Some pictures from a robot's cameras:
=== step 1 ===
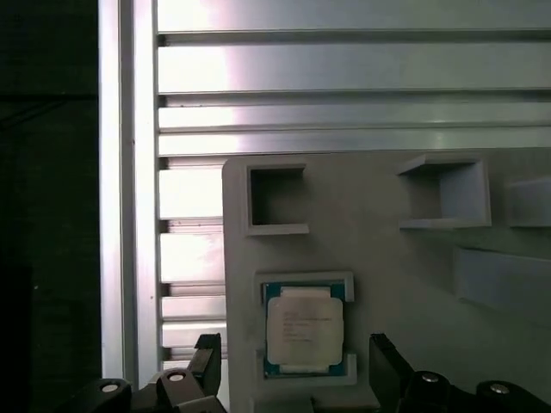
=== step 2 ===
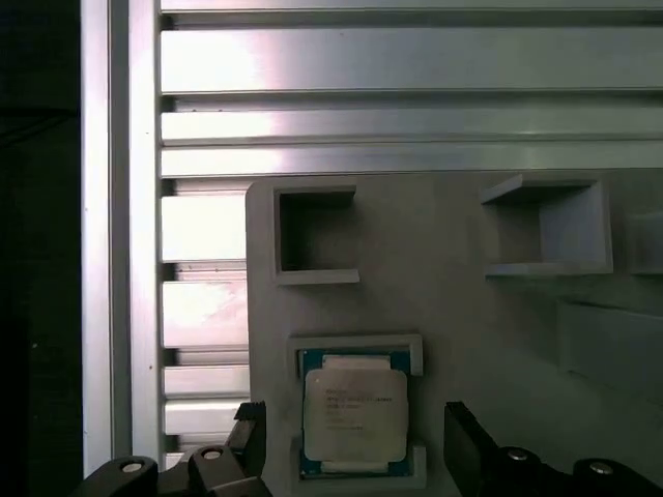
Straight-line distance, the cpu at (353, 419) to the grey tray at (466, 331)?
The real-world distance between the cpu at (353, 419) and the grey tray at (466, 331) is approximately 6.4 cm.
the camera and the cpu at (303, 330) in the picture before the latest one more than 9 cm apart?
Yep
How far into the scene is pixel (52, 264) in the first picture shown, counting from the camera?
Measured from the camera, pixel (52, 264) in the first picture shown is 104.2 cm away.
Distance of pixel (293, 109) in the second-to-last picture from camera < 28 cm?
Yep
